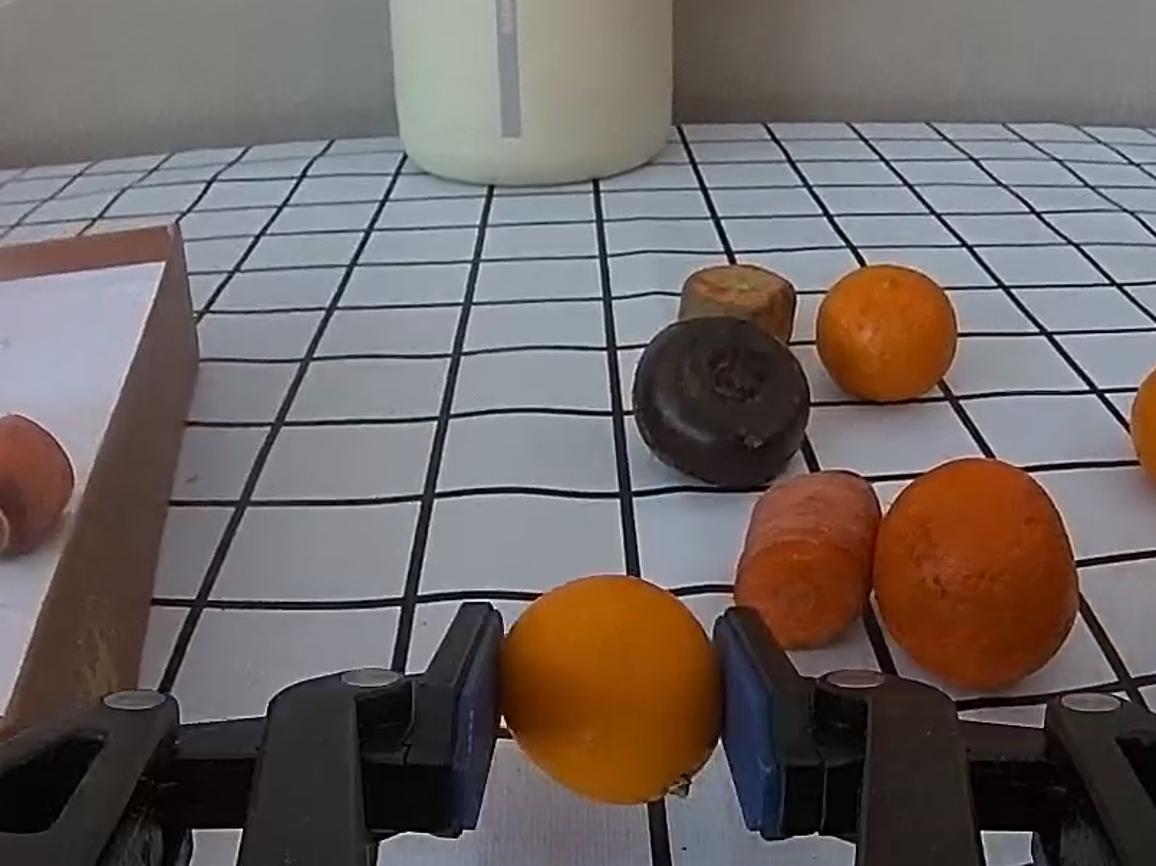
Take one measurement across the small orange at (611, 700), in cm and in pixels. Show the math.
Physical size ≈ 3.1 cm
Edge pixels: (611, 575), (611, 803)
Size in the image = 803 − 575 = 228 px
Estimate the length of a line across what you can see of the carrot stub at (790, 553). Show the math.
Physical size ≈ 2.5 cm
Edge pixels: (744, 543), (870, 571)
Size in the image = √((870 − 744)² + (571 − 543)²) = 129 px
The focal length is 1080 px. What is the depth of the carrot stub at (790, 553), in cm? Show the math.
Depth = focal length × physical size / size in the image = 1080 × 2.5 / 129 = 20.9 cm
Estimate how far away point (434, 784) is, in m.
0.10
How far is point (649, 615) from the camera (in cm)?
13.8
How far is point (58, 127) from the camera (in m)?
0.59
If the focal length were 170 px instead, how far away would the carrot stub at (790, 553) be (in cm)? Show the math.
Depth = focal length × physical size / size in the image = 170 × 2.5 / 129 = 3.3 cm
